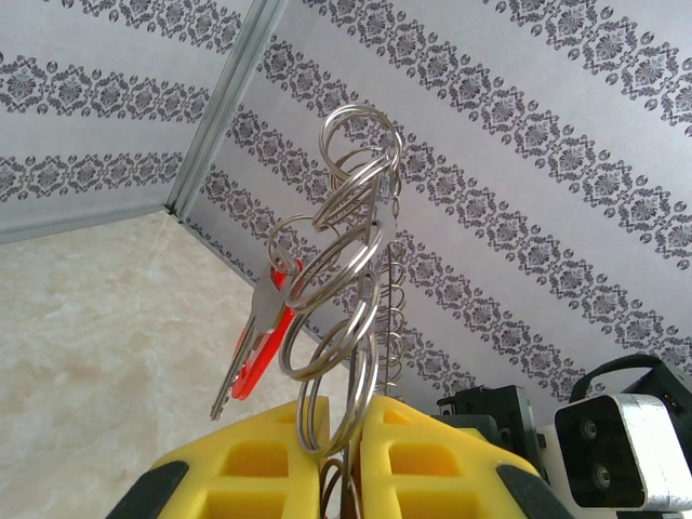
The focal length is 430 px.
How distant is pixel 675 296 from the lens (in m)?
0.60

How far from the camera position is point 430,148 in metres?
0.68

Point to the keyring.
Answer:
(373, 325)

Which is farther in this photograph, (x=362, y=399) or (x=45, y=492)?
(x=45, y=492)

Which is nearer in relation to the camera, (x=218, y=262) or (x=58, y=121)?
(x=58, y=121)

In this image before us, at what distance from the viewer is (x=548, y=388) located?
69.8 cm

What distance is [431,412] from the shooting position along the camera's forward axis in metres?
0.79

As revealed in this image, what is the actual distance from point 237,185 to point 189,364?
0.39 m

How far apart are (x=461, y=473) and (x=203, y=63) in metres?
0.78

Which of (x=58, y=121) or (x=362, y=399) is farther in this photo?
(x=58, y=121)

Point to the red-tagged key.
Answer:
(265,341)

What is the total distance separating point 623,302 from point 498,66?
0.39 meters

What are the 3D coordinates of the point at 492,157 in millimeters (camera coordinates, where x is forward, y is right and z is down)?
(643, 233, -160)

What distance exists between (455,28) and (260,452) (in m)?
0.69

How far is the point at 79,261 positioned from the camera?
605 mm

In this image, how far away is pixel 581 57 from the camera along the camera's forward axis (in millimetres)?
567

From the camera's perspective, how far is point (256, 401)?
23.07 inches

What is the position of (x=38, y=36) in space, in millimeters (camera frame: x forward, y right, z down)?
(473, -338, -255)

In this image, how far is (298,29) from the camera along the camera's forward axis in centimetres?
71.0
